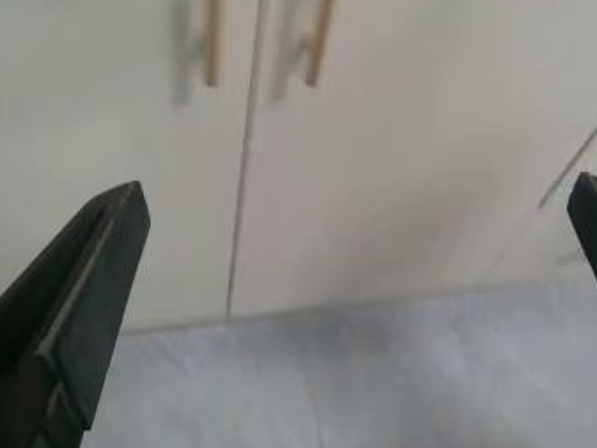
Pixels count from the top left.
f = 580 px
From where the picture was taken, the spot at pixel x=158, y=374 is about 85.4 centimeters away.
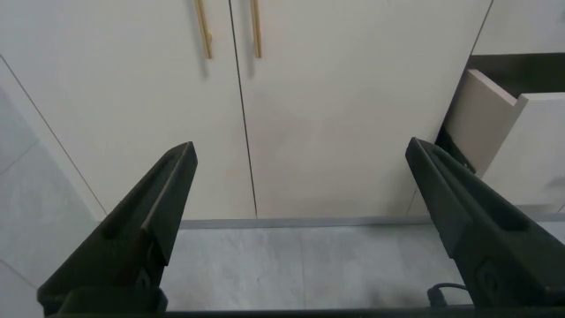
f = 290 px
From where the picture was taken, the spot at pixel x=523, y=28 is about 46.6 centimeters away.
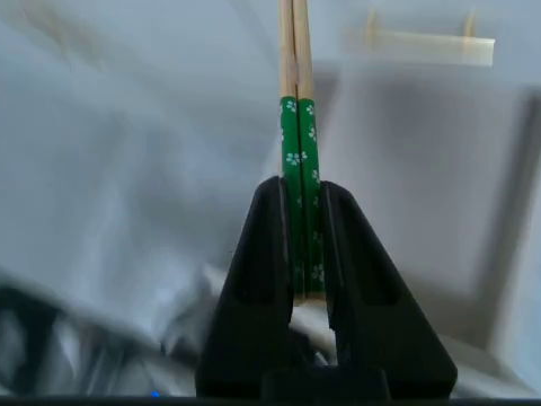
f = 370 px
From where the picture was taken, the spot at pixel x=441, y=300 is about 55.6 centimeters away.
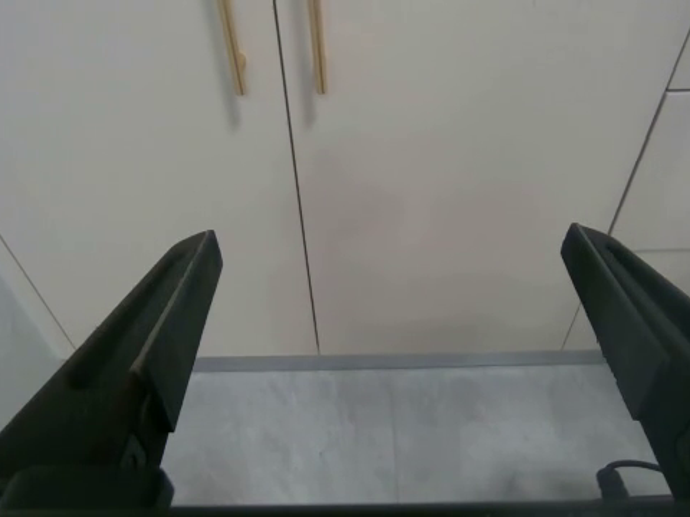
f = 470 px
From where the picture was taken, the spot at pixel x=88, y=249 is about 61.9 centimeters away.
